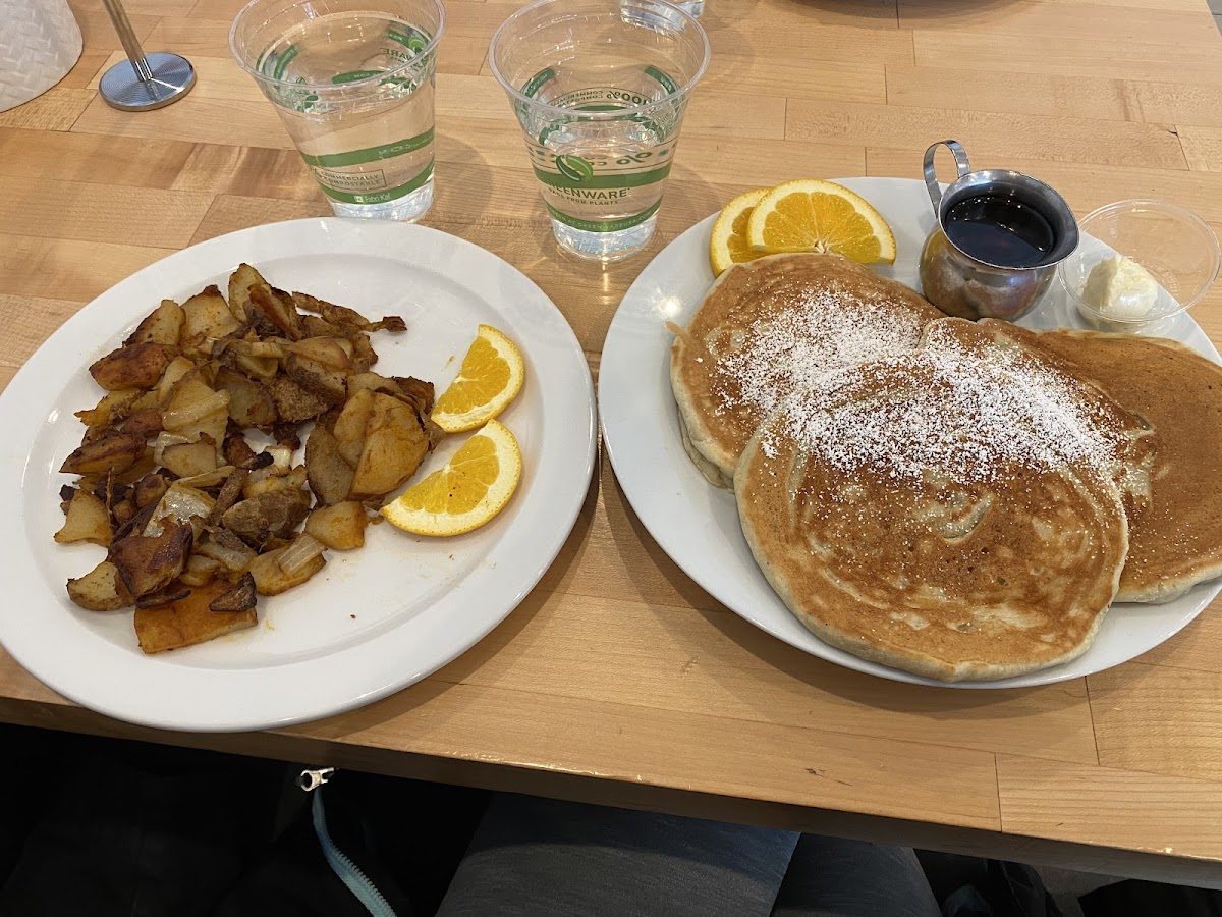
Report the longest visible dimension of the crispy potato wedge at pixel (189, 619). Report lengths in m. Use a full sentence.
Tip to tip, the crispy potato wedge at pixel (189, 619) measures about 0.048 meters.
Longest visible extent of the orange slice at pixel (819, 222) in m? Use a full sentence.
From one end to the other, the orange slice at pixel (819, 222) is roughly 0.071 meters.
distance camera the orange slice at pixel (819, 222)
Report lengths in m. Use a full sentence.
From the viewpoint of this photo, the orange slice at pixel (819, 222) is 0.553 meters away.
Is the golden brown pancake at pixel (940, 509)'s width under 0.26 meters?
Yes
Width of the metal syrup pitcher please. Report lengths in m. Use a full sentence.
The width across the metal syrup pitcher works out to 0.071 meters.
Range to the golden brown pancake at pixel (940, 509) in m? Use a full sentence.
The distance between the lens and the golden brown pancake at pixel (940, 509) is 0.460 meters.
